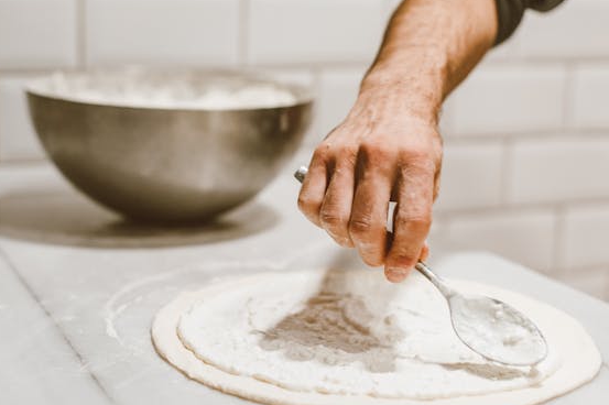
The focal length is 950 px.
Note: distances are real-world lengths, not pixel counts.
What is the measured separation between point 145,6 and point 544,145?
747mm

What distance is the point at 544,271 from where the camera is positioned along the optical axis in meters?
1.68

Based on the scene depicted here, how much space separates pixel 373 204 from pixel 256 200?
51cm

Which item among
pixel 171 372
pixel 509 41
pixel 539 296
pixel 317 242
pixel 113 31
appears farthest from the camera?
pixel 509 41

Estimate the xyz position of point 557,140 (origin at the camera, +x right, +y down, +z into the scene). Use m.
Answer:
(0.44, -0.11, 1.64)

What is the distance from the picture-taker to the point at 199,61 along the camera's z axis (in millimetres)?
1316

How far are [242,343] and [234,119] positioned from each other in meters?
0.32

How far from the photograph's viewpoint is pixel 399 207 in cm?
70

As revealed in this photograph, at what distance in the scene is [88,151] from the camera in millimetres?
972

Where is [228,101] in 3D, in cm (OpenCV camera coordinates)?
(-9, -13, 118)

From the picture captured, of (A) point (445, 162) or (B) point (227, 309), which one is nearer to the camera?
(B) point (227, 309)

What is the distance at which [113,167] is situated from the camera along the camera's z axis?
97 cm

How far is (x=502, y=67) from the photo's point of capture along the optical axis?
1.55 m

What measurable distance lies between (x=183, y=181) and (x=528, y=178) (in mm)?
817

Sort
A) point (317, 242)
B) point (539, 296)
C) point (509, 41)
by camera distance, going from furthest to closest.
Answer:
point (509, 41)
point (317, 242)
point (539, 296)

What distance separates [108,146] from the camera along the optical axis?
965 millimetres

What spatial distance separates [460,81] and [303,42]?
46cm

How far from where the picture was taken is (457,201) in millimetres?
1556

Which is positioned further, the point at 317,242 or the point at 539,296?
the point at 317,242

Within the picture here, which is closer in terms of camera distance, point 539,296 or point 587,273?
point 539,296

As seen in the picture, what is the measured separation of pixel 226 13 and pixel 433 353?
73 centimetres

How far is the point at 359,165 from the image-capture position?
2.36 ft

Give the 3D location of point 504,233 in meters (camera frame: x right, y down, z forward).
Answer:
(0.34, 0.05, 1.62)
